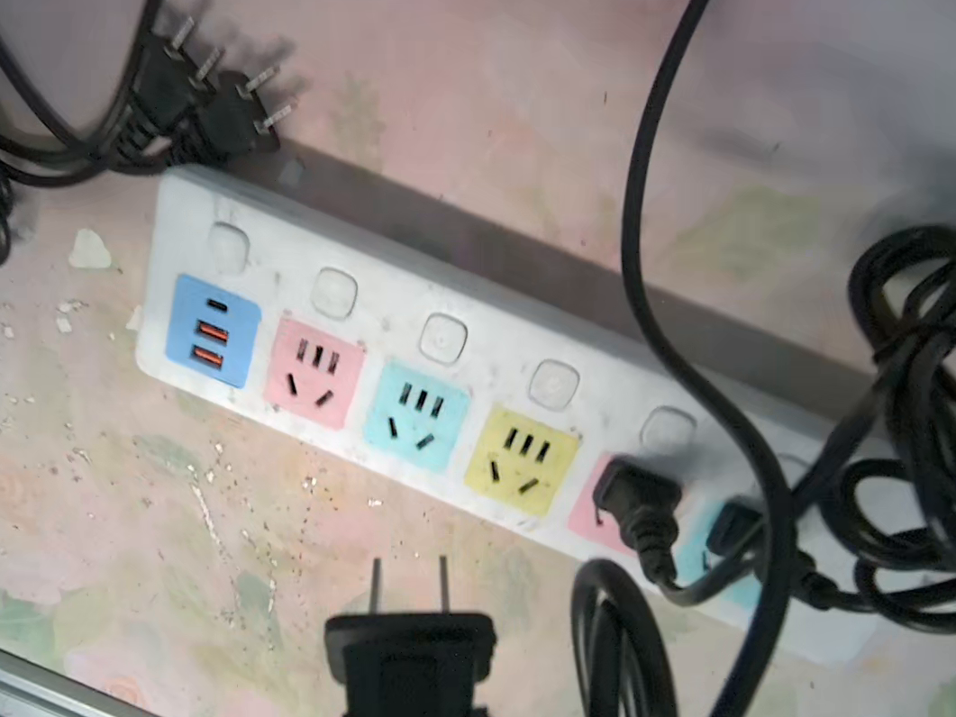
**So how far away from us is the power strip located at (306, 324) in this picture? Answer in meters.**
Its depth is about 0.228 meters.

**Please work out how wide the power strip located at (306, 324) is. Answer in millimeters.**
I'd estimate 80 millimeters.

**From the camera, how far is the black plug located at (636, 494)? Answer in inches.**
I'd say 8.3 inches.

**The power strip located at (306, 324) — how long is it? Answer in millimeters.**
About 231 millimeters.

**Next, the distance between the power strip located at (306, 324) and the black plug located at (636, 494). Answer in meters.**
Roughly 0.131 meters.

